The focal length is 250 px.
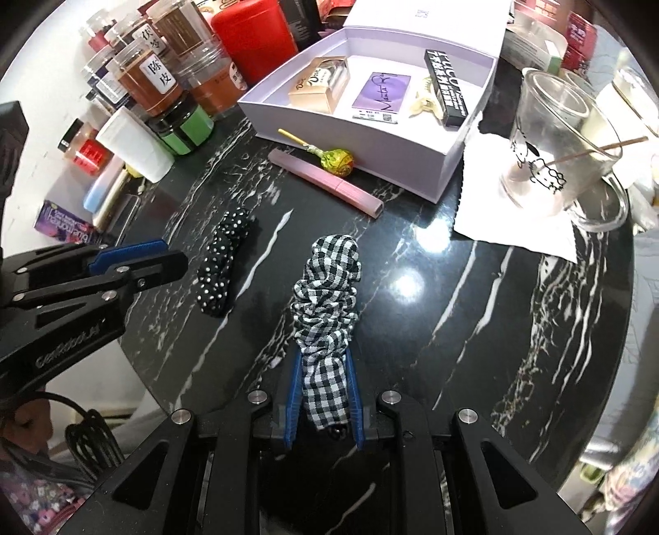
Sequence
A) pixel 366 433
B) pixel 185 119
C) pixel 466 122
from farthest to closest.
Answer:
pixel 185 119, pixel 466 122, pixel 366 433

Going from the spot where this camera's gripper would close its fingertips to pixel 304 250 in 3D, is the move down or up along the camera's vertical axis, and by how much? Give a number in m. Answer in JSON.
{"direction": "up", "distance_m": 0.061}

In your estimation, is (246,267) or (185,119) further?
(185,119)

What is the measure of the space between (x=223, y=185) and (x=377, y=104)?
189 millimetres

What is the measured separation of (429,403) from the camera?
153 millimetres

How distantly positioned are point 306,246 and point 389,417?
0.160 m

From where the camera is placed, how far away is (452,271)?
174 mm

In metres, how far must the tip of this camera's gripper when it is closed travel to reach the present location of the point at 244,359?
0.098

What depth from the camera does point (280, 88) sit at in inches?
9.45

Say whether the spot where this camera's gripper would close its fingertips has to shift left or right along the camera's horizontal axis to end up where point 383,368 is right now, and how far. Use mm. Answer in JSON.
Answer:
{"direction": "right", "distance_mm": 41}

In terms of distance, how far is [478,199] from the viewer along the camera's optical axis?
179 mm

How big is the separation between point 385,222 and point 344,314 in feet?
0.365

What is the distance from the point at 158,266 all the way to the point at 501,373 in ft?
0.781

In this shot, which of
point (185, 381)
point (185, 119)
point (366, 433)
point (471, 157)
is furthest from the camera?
point (185, 119)

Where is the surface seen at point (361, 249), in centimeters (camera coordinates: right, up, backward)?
(2.9, 2.4, -19.7)

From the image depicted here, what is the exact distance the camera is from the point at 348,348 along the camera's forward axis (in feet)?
0.357

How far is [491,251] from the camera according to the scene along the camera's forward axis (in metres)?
0.169

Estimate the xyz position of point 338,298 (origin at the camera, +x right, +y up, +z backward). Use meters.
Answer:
(0.007, -0.008, -0.114)

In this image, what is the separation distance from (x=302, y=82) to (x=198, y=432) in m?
0.311

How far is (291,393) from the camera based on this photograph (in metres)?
0.079

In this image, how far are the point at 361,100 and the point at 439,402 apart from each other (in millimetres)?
290

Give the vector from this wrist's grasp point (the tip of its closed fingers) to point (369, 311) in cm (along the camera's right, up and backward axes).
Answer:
(3.2, 1.4, -5.3)

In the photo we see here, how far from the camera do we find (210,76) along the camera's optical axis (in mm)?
229

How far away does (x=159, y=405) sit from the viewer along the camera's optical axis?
0.205 m

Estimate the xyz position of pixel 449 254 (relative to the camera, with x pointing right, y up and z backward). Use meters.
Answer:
(0.097, 0.020, -0.178)

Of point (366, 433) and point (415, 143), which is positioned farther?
point (415, 143)
